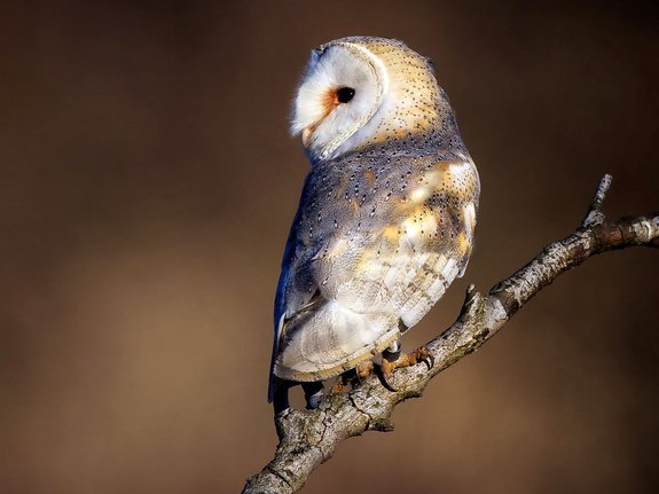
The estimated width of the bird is 14.5 centimeters.
